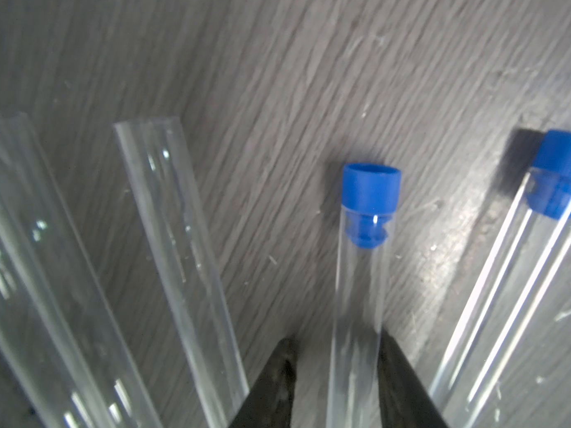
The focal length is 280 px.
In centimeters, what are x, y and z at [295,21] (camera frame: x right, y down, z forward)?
(0.3, -4.8, 7.1)

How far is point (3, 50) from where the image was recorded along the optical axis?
0.289ft

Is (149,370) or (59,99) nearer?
(59,99)

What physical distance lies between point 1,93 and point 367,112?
0.105 m

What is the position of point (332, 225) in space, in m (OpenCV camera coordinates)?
(0.015, 0.003, 0.084)

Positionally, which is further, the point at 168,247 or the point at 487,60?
the point at 168,247

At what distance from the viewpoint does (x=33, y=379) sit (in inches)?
4.78

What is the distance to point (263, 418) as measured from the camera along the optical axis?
6.6cm

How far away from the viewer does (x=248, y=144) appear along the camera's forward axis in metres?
0.082

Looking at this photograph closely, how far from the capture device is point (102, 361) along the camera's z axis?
0.374 ft

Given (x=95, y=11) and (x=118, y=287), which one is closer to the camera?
(x=95, y=11)

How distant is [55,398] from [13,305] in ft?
0.122

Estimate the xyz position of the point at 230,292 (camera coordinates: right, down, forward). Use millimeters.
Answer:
(-17, 24, 97)

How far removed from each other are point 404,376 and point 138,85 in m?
0.105

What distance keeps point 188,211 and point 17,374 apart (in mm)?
93

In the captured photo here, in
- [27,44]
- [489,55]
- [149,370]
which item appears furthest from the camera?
[149,370]

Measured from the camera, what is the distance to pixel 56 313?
0.365ft

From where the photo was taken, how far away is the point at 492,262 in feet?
0.256

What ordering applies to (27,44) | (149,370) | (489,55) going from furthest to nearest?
(149,370) > (27,44) > (489,55)

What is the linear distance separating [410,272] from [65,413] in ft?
0.458

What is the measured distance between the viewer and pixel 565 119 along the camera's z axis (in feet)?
0.210

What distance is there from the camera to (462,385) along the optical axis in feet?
0.299

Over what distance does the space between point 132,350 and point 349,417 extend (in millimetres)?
81
